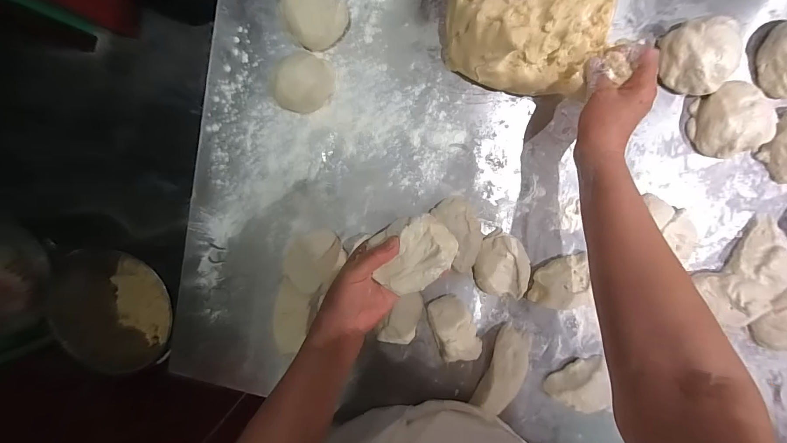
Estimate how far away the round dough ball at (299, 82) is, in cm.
50.5
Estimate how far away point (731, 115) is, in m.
0.447
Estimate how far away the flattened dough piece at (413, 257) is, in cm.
37.5
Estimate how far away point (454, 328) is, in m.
0.527
